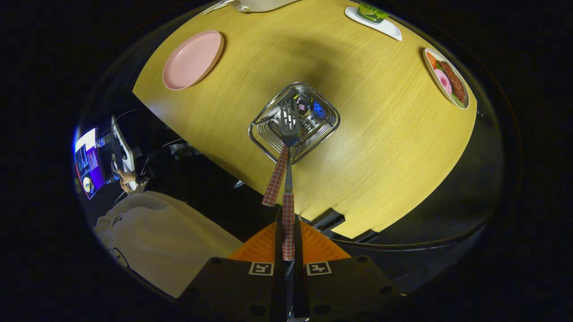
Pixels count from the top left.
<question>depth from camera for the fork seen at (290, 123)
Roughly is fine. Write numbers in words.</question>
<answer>sixteen centimetres</answer>
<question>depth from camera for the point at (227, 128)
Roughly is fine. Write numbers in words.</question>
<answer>twenty-seven centimetres</answer>
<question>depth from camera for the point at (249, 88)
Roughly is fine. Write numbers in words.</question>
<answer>twenty-three centimetres</answer>
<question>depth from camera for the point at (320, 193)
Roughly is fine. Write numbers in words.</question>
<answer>thirty-one centimetres</answer>
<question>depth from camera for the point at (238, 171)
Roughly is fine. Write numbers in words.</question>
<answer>thirty-one centimetres</answer>
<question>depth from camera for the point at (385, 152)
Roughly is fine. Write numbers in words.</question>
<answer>twenty-five centimetres</answer>
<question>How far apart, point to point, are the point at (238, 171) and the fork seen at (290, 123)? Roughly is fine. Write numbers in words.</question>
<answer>twenty centimetres</answer>
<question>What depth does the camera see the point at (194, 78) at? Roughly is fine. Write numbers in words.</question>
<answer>twenty-two centimetres</answer>
